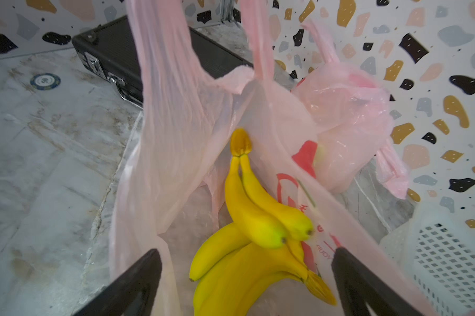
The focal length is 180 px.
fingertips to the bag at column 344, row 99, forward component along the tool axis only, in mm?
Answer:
213
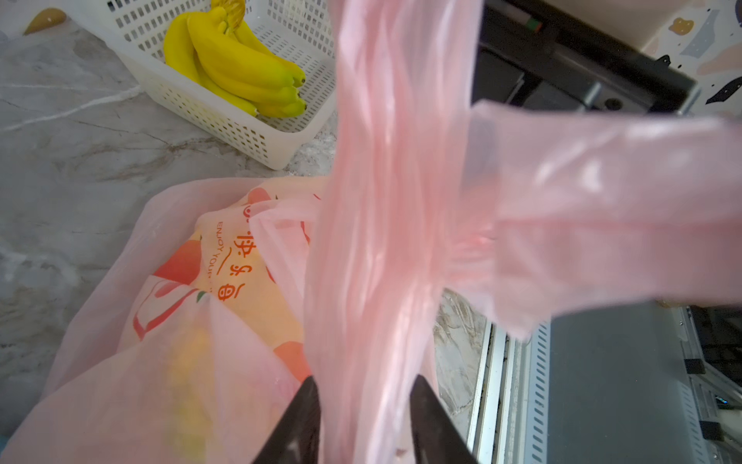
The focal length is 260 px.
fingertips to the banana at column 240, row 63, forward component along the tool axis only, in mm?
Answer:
300
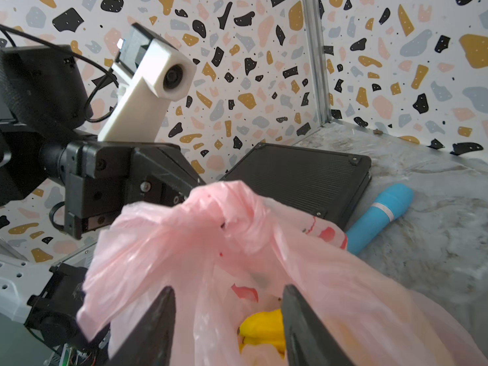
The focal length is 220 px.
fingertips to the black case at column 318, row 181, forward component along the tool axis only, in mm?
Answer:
323
